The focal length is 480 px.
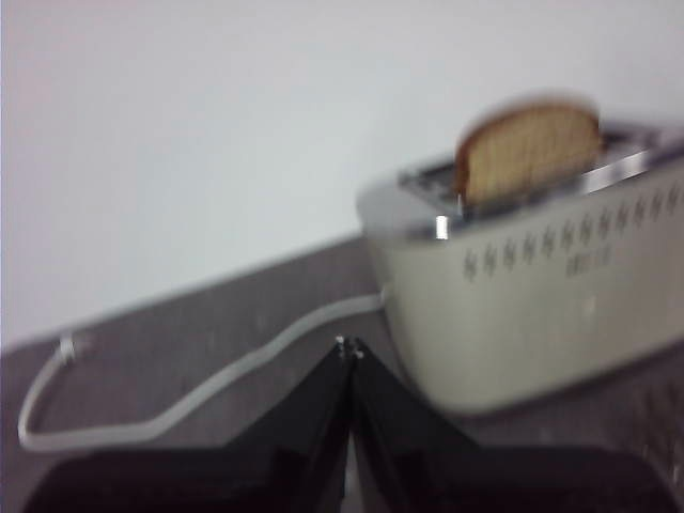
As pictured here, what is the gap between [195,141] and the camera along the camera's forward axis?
2.302ft

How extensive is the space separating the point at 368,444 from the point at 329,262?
0.665 meters

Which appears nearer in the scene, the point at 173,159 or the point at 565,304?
the point at 565,304

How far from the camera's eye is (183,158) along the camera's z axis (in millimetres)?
708

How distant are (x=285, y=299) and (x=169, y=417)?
0.225 metres

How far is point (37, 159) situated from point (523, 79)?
2.398 feet

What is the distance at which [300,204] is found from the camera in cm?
78.0

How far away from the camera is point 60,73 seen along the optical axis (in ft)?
2.076

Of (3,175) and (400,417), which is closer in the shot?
(400,417)

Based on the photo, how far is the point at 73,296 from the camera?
0.750m

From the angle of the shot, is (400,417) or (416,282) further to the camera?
(416,282)

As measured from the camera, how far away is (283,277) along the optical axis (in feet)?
2.470

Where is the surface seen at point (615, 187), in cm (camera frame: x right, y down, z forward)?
(16.8, -4.4, 30.9)

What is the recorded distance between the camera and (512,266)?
311 mm

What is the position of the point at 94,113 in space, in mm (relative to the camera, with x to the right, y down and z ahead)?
(-345, -194, 659)

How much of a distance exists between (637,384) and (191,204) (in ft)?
2.003

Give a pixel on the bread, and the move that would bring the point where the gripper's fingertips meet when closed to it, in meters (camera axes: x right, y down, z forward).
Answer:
(526, 150), offset (0.115, -0.096, 0.184)

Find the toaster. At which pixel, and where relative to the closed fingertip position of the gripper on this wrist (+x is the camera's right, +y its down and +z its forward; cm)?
(534, 300), offset (12.3, 0.2, 19.1)

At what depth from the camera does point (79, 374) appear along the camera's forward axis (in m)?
0.648
